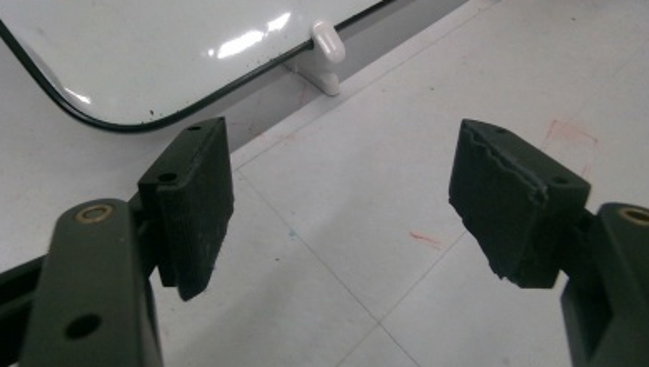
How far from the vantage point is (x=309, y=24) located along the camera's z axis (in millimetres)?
176

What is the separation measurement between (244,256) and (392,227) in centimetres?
6.5

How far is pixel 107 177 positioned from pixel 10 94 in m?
0.083

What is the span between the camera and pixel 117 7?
0.444 feet

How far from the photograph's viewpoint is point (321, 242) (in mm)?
155

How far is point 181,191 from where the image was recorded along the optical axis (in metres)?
0.075

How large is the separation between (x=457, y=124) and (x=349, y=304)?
115 millimetres

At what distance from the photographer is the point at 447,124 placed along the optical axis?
0.197 m

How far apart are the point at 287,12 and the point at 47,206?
5.46 inches

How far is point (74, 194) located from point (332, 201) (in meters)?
0.116

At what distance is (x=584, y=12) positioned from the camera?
10.40 inches

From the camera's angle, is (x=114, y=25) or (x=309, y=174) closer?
(x=114, y=25)

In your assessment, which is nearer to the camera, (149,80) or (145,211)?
(145,211)

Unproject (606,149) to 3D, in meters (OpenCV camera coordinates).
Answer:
(0.152, -0.018, 0.195)

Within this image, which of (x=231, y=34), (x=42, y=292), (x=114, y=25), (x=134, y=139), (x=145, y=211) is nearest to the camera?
(x=42, y=292)

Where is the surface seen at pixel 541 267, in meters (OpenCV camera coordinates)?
(0.047, 0.018, 0.079)

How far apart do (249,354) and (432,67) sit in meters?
0.185

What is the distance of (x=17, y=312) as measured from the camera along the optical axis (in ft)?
0.205

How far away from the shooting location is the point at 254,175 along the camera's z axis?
171 millimetres

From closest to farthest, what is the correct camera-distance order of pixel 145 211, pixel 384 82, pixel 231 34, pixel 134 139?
pixel 145 211, pixel 231 34, pixel 134 139, pixel 384 82

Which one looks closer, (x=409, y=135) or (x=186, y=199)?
(x=186, y=199)

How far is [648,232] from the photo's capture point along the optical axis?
6.7cm

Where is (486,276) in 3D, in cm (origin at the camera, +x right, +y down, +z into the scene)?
(6.8, 3.9, 15.2)
